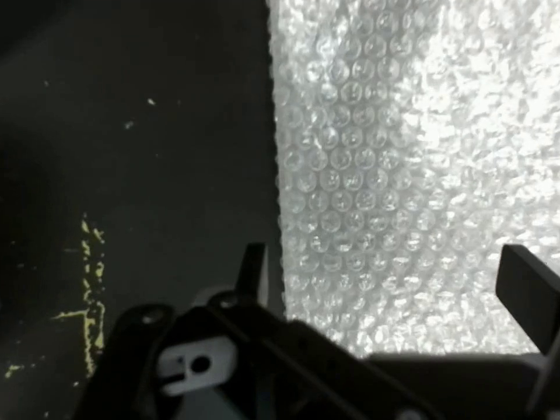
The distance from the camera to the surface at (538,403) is 70 mm.
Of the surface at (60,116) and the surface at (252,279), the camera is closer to the surface at (252,279).
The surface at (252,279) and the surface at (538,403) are 79 mm apart.
